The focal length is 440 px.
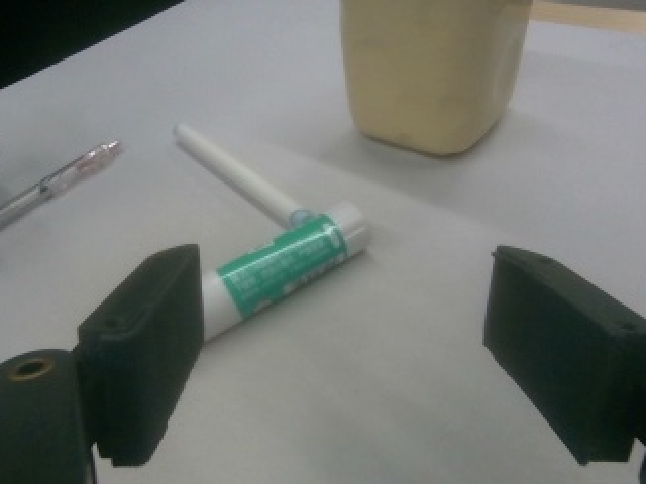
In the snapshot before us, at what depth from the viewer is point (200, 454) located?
0.16m

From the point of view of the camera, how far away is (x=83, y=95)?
391 mm

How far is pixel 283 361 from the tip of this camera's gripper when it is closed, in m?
0.09

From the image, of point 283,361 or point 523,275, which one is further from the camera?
point 283,361

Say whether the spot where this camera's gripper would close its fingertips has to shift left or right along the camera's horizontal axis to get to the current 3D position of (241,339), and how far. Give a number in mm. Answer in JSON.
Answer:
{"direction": "left", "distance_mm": 40}

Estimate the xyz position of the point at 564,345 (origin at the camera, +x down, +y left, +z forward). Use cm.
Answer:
(1.8, -4.2, 7.7)

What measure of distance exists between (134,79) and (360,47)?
0.26 m

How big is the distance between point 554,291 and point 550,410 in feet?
0.07

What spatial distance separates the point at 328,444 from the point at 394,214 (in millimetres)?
122

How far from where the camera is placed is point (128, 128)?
340 millimetres

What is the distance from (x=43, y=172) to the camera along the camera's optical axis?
0.31 m

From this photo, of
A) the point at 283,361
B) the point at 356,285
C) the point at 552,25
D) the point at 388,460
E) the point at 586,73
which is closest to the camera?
the point at 388,460

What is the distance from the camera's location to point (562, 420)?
0.257 ft

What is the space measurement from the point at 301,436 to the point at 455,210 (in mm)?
137

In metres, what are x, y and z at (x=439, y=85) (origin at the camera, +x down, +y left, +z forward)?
(-0.078, -0.058, 0.222)

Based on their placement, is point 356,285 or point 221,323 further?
point 356,285

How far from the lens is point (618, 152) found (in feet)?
0.81

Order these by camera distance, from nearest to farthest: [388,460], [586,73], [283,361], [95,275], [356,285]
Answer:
1. [388,460]
2. [283,361]
3. [356,285]
4. [95,275]
5. [586,73]

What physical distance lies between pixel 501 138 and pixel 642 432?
22.8 centimetres

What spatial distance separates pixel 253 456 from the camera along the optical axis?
0.522 ft

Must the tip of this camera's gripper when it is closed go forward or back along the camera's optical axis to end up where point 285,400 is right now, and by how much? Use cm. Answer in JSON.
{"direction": "forward", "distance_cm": 6.0}

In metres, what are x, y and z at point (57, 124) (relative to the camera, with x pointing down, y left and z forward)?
(-0.100, 0.225, 0.361)

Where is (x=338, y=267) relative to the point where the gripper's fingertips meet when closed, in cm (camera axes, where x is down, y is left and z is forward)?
(0.6, -0.3, 10.3)

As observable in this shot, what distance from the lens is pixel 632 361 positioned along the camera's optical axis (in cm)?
6.8

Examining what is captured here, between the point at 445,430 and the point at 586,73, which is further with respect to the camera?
the point at 586,73

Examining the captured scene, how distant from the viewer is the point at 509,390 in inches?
6.49
